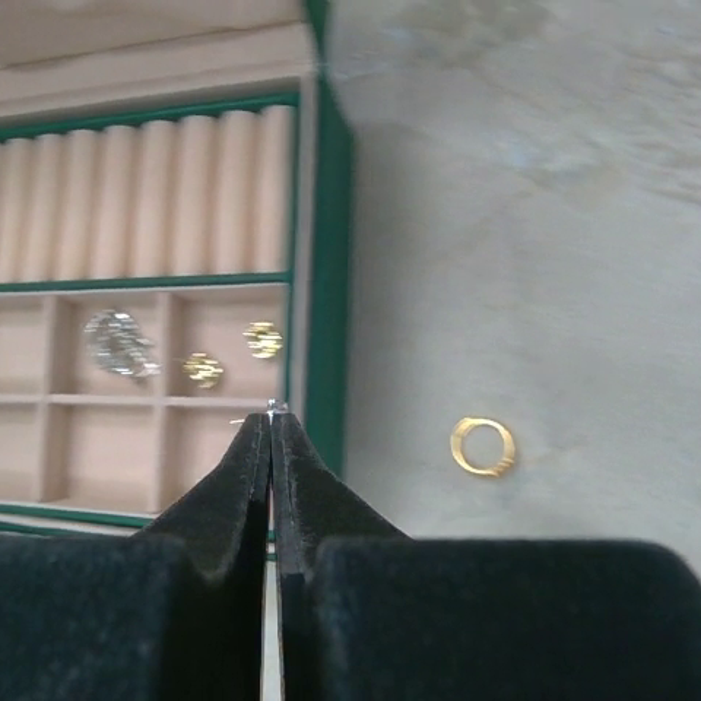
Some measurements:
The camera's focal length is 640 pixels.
Suppose the gold stud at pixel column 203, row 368 leans over sideways onto the jewelry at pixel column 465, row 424. Which side of the gold stud should be propped, right or left, camera's view? Format: JSON -> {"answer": "right"}
Would cropping away the right half of the photo leave the part of the box at pixel column 104, row 178 in it? Format: JSON -> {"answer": "yes"}
Suppose the jewelry stays put and the gold stud is blown away from it. Would the gold stud drift to the right in the photo? Format: JSON -> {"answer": "no"}
After exchanging the two side halves of this picture, would the left half contain the part of the box at pixel column 104, row 178? Format: JSON -> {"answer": "no"}
